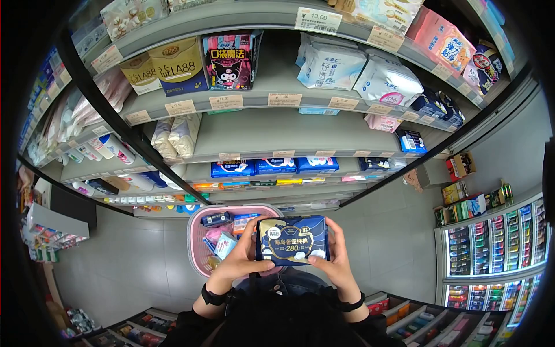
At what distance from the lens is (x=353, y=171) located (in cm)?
66.9

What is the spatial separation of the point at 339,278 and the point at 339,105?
325 mm

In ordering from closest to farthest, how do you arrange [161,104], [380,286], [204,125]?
[161,104] < [204,125] < [380,286]

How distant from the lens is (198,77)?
23.0 centimetres

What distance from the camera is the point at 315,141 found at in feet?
1.605

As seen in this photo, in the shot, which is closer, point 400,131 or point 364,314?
point 364,314

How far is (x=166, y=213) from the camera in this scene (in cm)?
115.6

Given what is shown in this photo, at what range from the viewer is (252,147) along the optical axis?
0.449m

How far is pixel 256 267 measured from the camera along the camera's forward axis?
0.942 feet

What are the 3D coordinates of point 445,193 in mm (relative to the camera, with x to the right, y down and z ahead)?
(2152, 162, 1686)

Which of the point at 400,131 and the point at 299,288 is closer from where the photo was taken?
the point at 299,288

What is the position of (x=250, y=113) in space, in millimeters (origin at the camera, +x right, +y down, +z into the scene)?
(-109, -205, 497)

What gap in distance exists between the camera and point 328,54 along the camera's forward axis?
0.216 meters

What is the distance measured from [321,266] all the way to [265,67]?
0.399 metres

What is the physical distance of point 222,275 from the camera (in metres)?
0.295

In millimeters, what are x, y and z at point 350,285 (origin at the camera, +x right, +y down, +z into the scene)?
(128, 210, 299)

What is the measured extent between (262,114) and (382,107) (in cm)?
33.6

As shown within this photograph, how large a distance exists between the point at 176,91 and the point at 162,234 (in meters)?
1.441

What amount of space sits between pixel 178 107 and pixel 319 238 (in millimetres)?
349

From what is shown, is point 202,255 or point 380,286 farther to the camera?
point 380,286

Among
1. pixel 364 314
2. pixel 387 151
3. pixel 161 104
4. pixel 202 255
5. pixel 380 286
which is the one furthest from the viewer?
pixel 380 286

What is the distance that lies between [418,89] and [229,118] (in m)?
0.485

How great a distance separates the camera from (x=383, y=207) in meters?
1.508
